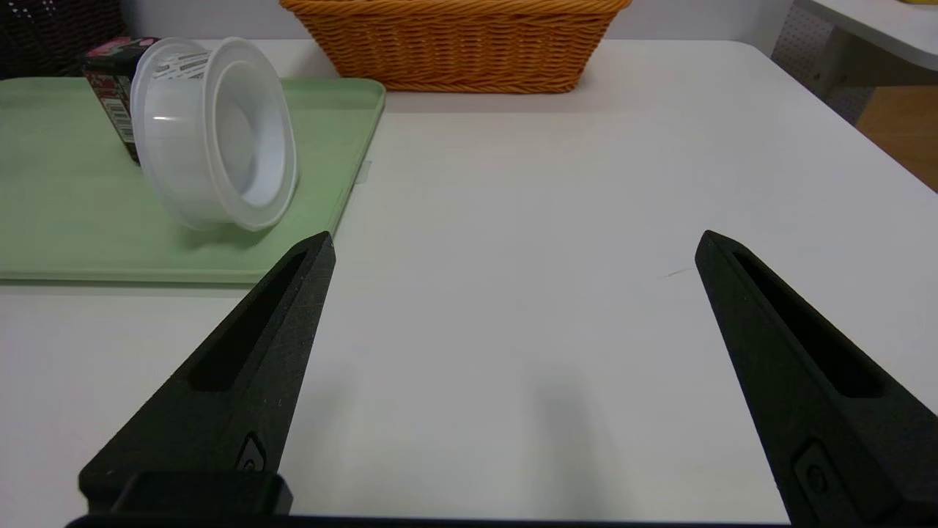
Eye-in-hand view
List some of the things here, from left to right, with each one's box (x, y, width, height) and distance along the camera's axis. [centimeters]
- green tray: [0, 78, 385, 207]; 31.7 cm
- black box: [81, 37, 78, 127]; 30.0 cm
- orange wicker basket: [280, 0, 351, 93]; 40.6 cm

